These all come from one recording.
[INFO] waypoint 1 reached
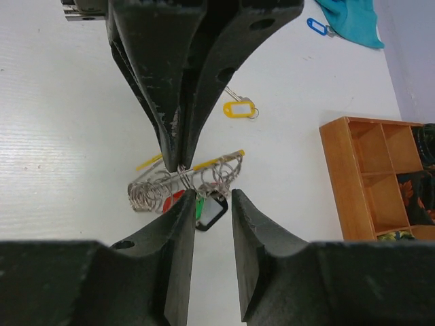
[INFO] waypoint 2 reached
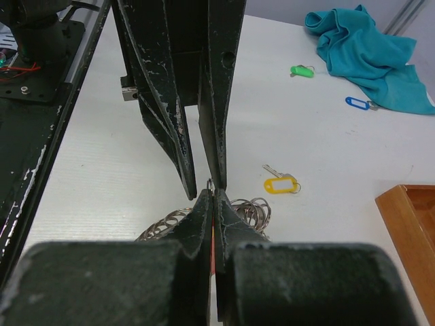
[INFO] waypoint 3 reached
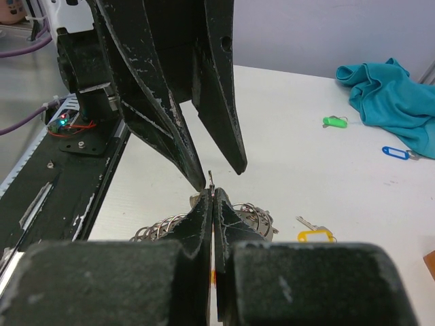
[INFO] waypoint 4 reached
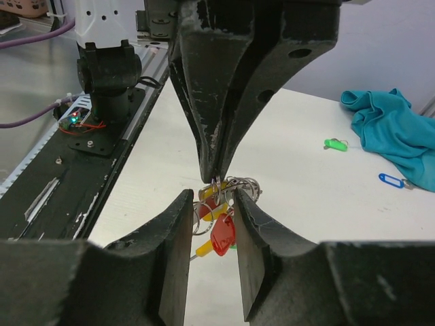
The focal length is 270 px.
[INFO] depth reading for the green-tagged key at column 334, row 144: 553 mm.
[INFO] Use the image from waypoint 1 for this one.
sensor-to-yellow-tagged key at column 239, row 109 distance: 361 mm.
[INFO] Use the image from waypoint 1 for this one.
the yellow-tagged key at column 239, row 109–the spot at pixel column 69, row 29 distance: 218 mm.
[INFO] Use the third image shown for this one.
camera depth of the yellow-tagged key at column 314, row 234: 361 mm.
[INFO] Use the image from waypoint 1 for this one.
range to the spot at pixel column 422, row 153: 449 mm.
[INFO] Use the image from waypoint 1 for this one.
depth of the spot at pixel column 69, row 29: 288 mm.
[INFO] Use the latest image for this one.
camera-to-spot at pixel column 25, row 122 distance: 439 mm.
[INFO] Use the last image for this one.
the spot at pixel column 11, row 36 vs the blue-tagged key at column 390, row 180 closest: The blue-tagged key at column 390, row 180.
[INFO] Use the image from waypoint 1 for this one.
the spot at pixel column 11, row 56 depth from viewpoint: 257 mm.
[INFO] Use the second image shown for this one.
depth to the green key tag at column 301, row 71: 526 mm.
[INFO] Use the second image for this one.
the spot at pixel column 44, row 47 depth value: 369 mm.
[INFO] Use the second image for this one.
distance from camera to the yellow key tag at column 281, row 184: 368 mm.
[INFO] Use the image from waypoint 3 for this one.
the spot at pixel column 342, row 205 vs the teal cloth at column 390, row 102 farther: The teal cloth at column 390, row 102.
